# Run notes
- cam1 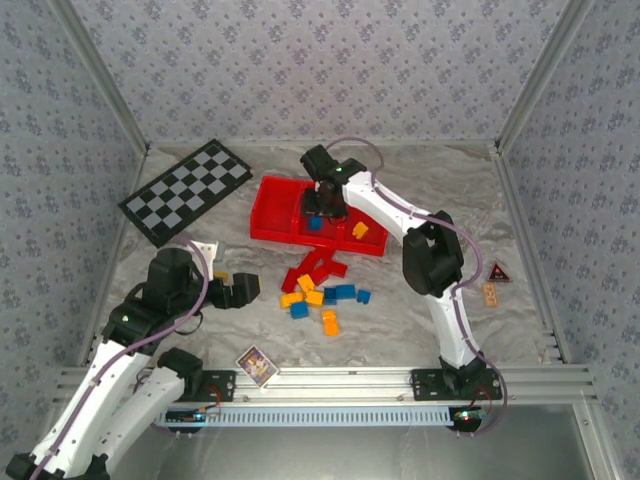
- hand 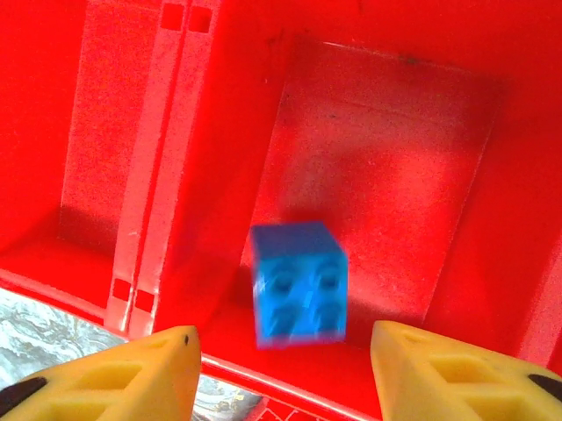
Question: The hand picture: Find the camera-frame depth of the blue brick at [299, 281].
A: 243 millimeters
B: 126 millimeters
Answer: B

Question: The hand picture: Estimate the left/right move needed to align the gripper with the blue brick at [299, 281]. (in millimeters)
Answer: Right 5 millimeters.

